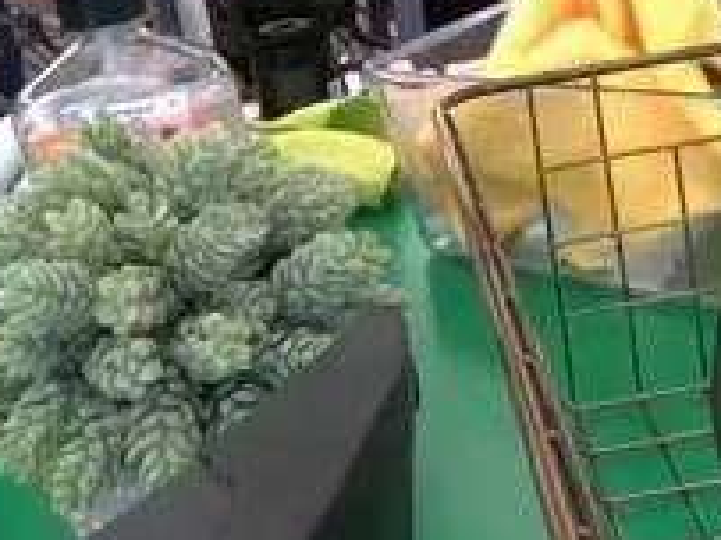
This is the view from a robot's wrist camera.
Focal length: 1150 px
Could you tell me how far apart the point at x=108, y=33 and the point at x=55, y=495 really are?
about 18.7 cm
How far away from the viewer does the point at x=658, y=126 sit?
about 43.4 cm
Does the point at x=619, y=424 lie farther from the camera than the point at x=87, y=328?
yes
